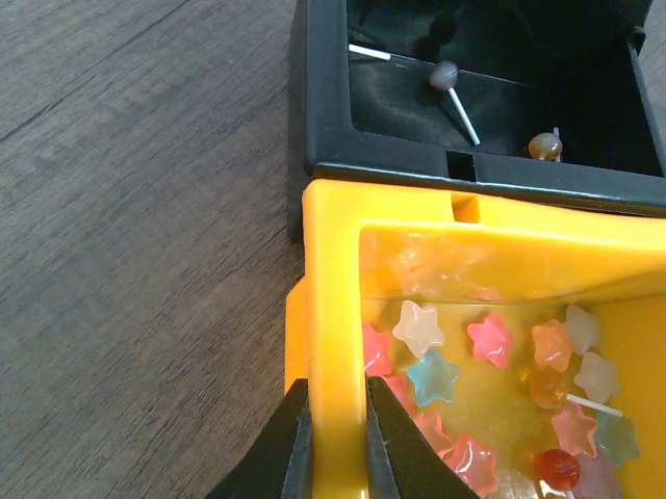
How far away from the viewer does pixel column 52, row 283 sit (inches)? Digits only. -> 5.1
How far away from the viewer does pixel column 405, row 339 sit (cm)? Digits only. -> 15.2
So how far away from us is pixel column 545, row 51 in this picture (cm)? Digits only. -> 20.0
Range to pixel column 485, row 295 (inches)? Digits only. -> 6.1
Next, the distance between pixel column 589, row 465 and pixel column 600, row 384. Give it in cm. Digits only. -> 3.3
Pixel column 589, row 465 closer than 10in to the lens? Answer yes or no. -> Yes.
